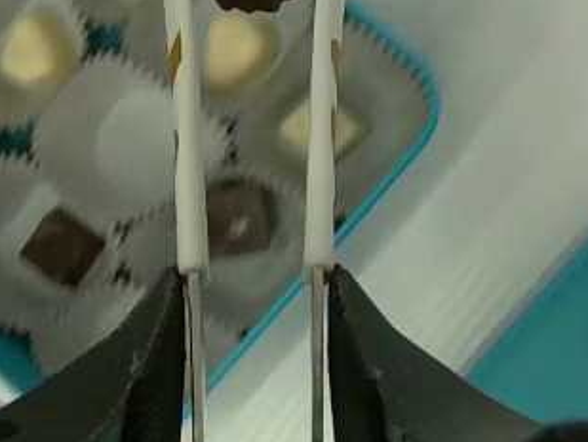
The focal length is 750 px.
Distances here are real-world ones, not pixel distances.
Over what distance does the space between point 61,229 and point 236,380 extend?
3.80 inches

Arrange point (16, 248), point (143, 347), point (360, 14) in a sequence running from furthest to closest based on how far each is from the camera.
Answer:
point (16, 248)
point (360, 14)
point (143, 347)

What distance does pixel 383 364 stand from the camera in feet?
0.317

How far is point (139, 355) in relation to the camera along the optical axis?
0.324ft

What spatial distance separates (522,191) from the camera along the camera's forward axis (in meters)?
0.303

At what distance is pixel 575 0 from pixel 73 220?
0.220 meters

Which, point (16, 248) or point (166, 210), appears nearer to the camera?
point (166, 210)

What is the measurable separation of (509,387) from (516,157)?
3.67 inches

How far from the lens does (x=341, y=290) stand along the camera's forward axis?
0.423 ft

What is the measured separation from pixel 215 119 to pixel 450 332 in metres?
0.129

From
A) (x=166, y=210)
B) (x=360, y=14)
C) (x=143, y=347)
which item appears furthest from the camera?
(x=166, y=210)

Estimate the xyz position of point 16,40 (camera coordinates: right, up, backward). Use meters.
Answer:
(-0.115, 0.074, -0.299)

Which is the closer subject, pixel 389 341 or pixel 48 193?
pixel 389 341

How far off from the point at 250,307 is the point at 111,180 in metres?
0.074

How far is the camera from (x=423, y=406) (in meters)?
0.083

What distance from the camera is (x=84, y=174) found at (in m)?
0.291

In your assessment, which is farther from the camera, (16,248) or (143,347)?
(16,248)

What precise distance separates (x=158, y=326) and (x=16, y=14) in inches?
9.87

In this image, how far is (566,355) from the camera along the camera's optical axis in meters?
0.305

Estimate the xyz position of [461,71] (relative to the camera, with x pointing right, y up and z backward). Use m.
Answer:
(0.068, 0.061, -0.301)

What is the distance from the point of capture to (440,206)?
1.004 ft

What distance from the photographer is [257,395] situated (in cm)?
31.8

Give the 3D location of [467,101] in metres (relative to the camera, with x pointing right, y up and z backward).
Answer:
(0.070, 0.048, -0.302)
